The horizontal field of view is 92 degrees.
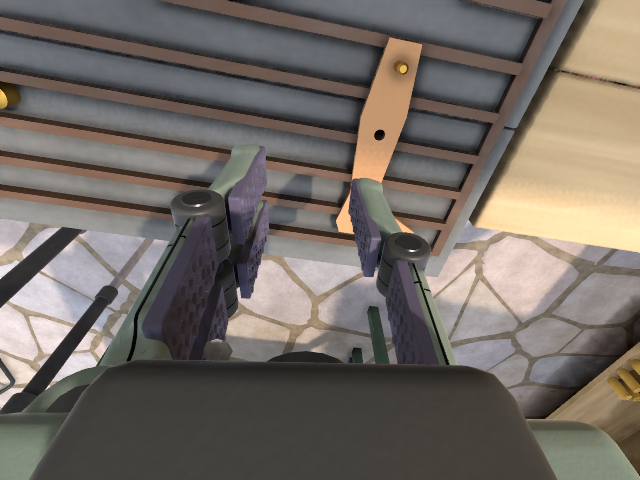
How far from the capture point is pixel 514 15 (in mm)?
168

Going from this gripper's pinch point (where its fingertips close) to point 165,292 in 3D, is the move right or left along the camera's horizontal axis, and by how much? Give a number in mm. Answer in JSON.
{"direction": "left", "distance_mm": 26}

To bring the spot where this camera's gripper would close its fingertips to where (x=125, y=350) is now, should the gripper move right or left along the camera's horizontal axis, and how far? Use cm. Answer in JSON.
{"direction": "left", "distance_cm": 3.0}

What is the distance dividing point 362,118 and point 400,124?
0.024 metres

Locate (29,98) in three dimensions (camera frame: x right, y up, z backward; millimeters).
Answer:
(-179, 87, -192)

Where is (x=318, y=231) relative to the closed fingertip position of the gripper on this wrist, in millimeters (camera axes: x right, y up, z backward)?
(4, -5, -115)

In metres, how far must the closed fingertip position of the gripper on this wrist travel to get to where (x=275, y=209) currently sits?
0.110

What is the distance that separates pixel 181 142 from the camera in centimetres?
20.6

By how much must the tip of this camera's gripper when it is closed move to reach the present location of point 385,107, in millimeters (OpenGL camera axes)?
(44, 67, -52)

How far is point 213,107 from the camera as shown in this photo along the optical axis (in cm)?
19.0

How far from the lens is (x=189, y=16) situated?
0.168 meters

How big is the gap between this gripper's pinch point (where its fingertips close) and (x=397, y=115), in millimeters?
98

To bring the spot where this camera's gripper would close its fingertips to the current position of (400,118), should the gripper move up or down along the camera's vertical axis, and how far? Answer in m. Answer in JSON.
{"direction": "up", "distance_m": 0.062}

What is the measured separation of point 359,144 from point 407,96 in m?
0.038

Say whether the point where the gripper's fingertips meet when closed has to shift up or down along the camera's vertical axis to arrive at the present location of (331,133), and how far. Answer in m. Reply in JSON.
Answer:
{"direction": "up", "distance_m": 0.056}

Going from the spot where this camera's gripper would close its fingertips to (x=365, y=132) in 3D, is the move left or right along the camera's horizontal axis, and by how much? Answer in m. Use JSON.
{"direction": "right", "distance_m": 0.033}

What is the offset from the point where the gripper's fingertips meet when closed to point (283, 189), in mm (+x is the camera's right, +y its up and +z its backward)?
(-22, 26, -96)

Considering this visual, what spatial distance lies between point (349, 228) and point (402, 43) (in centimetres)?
11.9

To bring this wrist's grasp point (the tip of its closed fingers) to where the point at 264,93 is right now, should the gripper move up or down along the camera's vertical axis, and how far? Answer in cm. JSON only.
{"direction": "up", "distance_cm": 7.8}

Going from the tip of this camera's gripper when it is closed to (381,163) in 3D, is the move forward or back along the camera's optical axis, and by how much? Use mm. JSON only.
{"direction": "forward", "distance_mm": 72}
